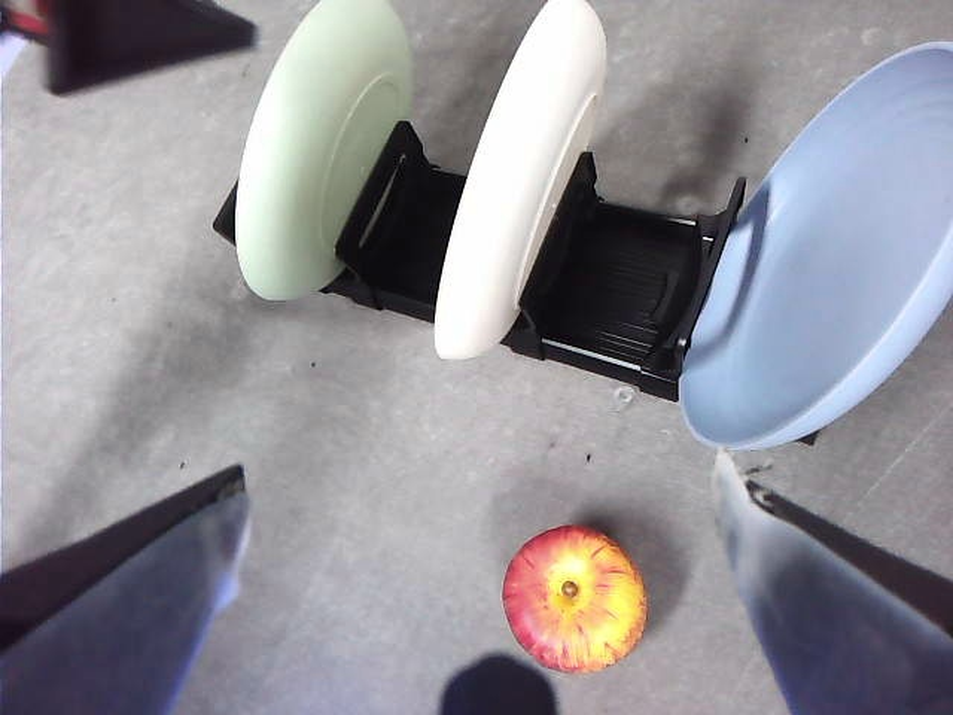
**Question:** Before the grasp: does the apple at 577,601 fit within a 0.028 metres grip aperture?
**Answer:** No.

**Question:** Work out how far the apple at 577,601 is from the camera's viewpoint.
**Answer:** 0.325 metres from the camera.

